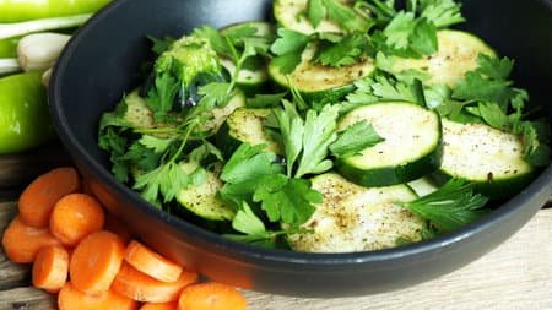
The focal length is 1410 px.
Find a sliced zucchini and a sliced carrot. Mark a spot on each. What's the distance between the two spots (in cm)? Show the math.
Sliced zucchini: at (357, 218), depth ≈ 57.4 cm
Sliced carrot: at (150, 286), depth ≈ 57.9 cm
Difference across the image ≈ 8.9 cm
Depth difference = 57.9 - 57.4 = 0.5 cm
Straight-line distance = √(difference across the image² + depth difference²) = √(8.9² + 0.5²) = 8.9 cm
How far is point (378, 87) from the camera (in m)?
0.620
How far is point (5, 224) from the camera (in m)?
0.631
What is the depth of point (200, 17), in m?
0.700
